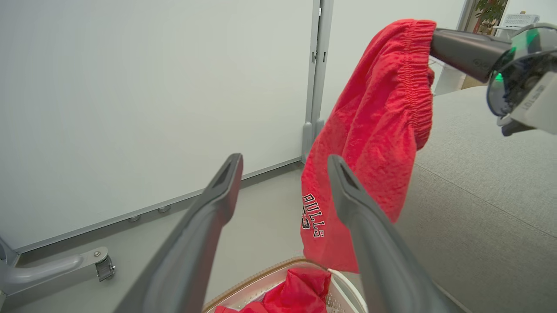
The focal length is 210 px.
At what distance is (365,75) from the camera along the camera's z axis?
0.614 feet

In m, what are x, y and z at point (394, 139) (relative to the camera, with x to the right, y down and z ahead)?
(0.086, -0.007, 0.158)

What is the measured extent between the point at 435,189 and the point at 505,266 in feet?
0.523

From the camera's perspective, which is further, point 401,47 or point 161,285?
point 401,47

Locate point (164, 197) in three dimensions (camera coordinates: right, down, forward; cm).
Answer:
(-37.0, 15.6, 67.6)

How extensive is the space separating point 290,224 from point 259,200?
0.523 feet

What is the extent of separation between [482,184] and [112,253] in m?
0.928

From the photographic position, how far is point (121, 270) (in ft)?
1.829

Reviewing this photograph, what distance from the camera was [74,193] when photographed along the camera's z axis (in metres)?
0.532

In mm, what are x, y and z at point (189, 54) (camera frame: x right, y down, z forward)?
(-231, -245, 543)

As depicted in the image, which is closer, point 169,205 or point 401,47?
point 401,47

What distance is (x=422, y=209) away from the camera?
0.426m

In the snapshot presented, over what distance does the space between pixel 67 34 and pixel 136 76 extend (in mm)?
145

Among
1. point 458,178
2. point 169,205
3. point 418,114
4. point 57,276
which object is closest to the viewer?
point 418,114

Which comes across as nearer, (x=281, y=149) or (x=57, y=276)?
(x=57, y=276)

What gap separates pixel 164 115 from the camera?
0.573 m

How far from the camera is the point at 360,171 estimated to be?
0.175 meters

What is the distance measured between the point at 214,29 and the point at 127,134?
14.06 inches

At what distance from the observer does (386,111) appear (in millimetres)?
165

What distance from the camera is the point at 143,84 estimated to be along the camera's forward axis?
0.518 metres

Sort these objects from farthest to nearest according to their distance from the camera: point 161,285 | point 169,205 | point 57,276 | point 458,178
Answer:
point 169,205, point 57,276, point 458,178, point 161,285

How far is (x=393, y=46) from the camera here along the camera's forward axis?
0.534 feet

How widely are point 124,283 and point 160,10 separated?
687 mm
